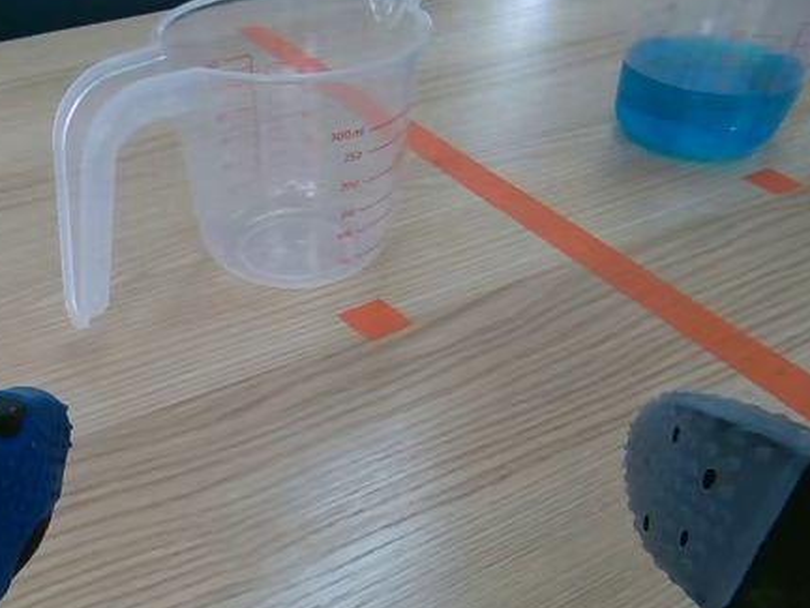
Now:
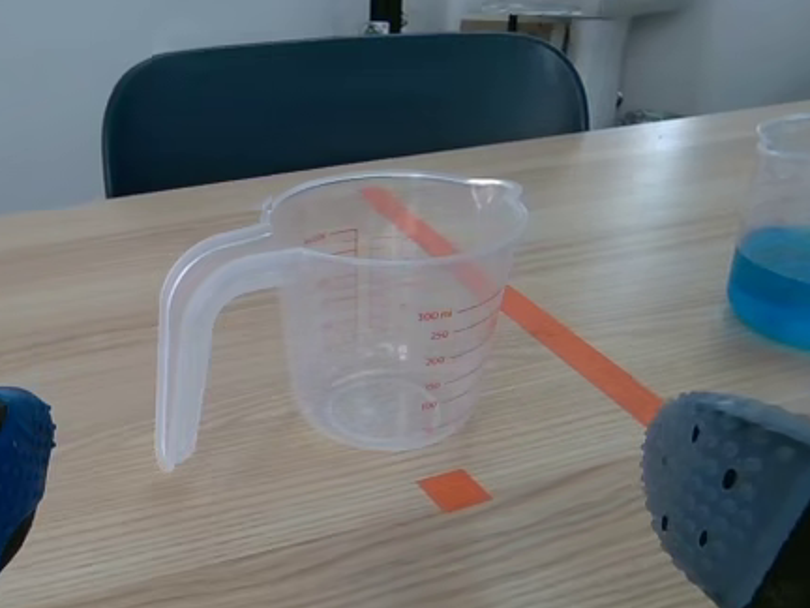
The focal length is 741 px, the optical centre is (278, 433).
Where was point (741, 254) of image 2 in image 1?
[629, 67]
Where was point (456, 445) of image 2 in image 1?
[372, 277]
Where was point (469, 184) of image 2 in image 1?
out of view
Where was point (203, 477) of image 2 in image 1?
[120, 332]
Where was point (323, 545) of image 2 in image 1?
[254, 384]
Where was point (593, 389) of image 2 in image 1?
[497, 212]
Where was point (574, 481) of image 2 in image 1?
[488, 300]
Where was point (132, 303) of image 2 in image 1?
[9, 161]
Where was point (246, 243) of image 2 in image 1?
[141, 67]
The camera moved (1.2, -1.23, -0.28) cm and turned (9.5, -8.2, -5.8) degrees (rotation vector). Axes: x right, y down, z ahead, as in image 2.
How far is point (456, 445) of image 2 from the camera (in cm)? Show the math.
Match in image 1: (372, 277)
Lens distortion: small
Corrected for the turn = (372, 277) rotated by (-9.5, 8.2, 5.8) degrees = (489, 415)
Parallax in x = 489 - 456 = 33 px
Pixels from centre = 489 - 278 = 211 px
Depth = (focal length * move right - pixels from centre * move ahead) / parallax = (741 * 1.2 - 211 * (-0.28)) / 33 = (889.2 - (-59.08)) / 33 = 948.28 / 33 = 28.7 cm
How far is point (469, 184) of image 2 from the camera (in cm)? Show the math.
Match in image 1: out of view, so can't triangulate
Estimated depth ≈ 28.4 cm
